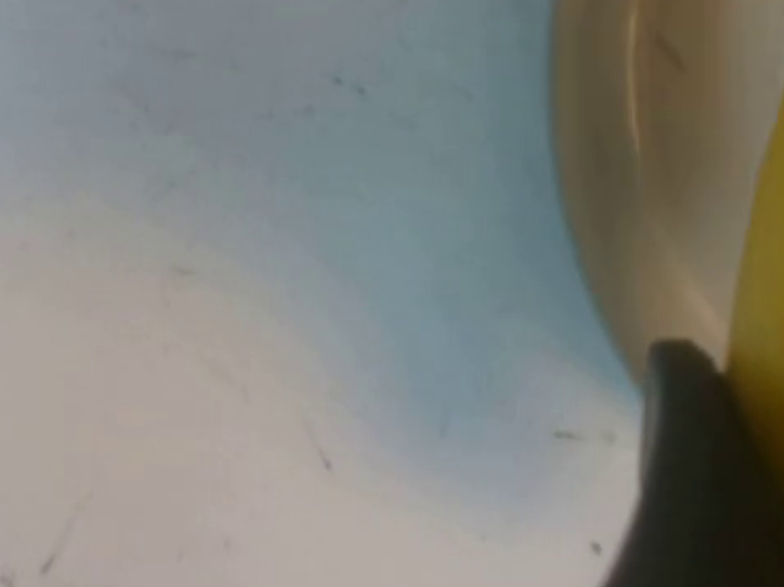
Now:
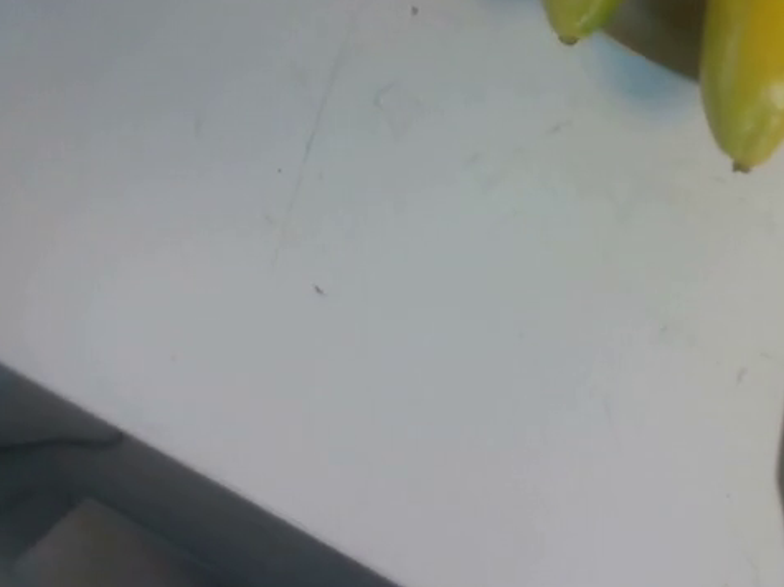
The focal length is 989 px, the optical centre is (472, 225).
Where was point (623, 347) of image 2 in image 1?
out of view
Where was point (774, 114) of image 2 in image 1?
out of view
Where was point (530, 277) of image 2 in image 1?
out of view
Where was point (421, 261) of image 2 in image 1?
out of view
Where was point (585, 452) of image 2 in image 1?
out of view
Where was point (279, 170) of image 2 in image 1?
out of view
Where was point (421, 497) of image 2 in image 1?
out of view
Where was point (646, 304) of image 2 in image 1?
out of view
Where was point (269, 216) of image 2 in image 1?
out of view
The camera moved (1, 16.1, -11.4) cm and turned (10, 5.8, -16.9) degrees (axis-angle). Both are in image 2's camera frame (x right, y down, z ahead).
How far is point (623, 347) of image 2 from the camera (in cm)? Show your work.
Same point in image 1: out of view, so can't triangulate
Depth by eye ≈ 33.4 cm
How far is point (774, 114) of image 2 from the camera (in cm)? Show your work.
Same point in image 1: out of view, so can't triangulate
Depth by eye ≈ 25.1 cm
